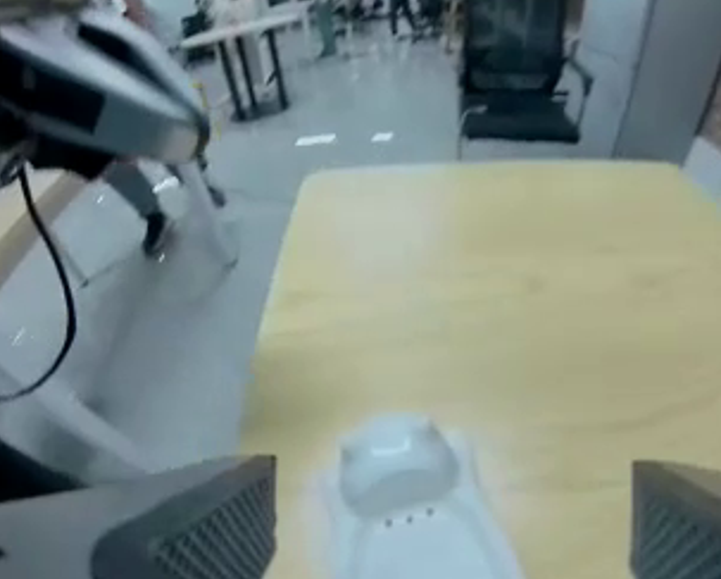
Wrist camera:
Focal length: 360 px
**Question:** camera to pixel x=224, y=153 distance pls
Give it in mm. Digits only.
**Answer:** 2246

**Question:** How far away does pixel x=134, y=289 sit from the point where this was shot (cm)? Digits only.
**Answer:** 155

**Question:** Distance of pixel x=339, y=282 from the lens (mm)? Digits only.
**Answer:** 340

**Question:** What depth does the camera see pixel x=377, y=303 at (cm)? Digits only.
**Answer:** 31

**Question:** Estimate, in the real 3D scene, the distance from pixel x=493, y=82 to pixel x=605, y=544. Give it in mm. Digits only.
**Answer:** 1713

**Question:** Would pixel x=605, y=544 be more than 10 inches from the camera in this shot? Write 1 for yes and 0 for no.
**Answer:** 0

